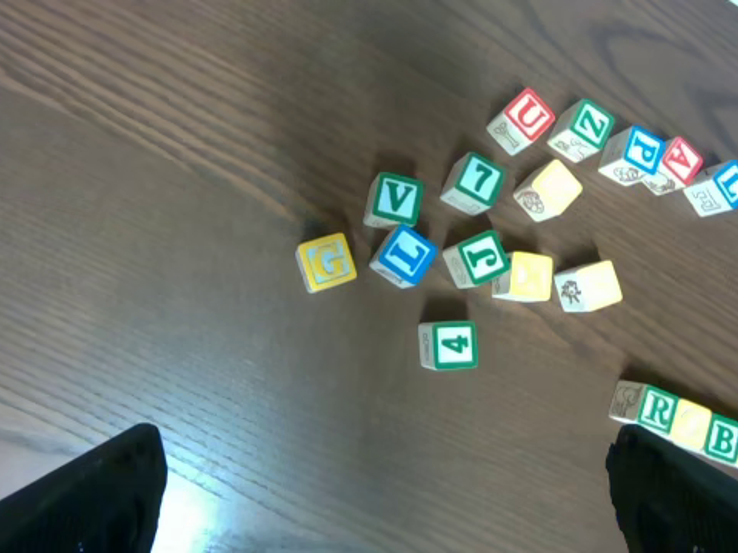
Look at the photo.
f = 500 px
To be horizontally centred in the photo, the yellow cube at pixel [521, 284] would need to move left.
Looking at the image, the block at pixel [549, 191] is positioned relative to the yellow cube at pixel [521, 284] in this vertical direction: up.
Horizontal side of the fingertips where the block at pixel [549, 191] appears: right
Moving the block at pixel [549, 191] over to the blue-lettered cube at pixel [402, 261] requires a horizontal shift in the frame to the left.
